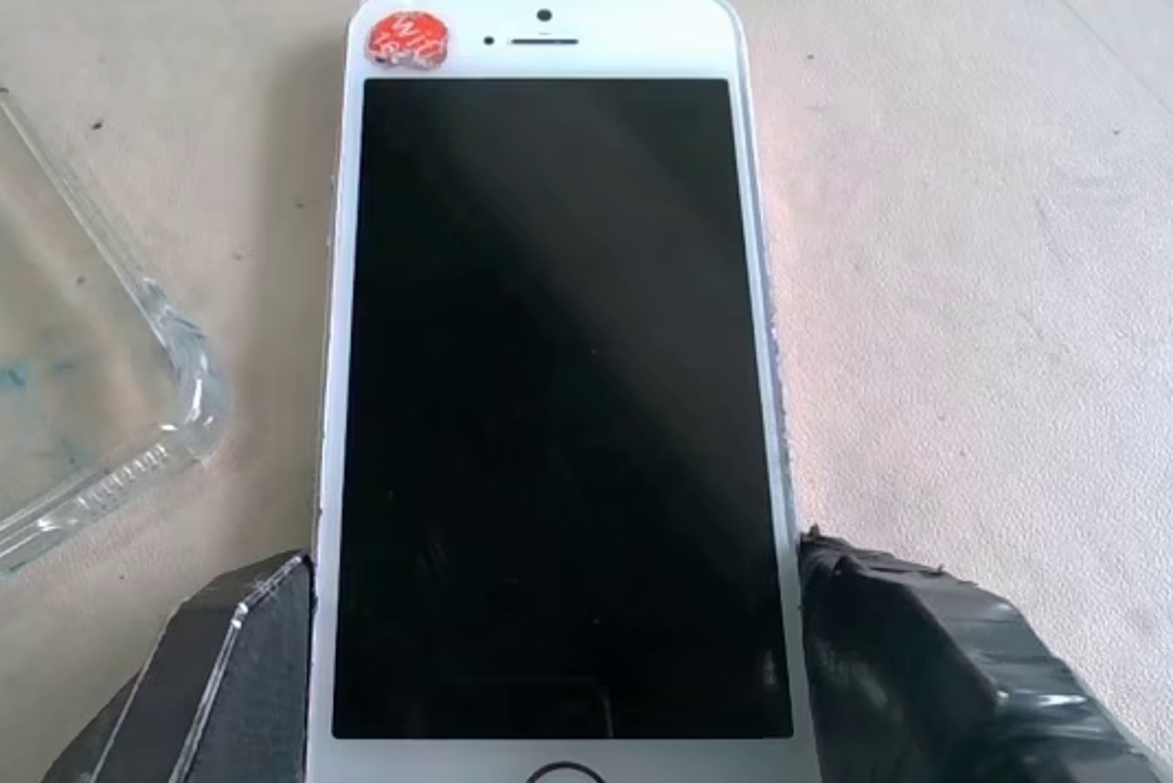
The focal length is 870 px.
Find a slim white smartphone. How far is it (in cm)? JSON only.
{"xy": [555, 444], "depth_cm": 10.5}
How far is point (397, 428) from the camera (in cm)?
10.6
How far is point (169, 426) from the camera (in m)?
0.111
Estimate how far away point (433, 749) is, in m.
0.094
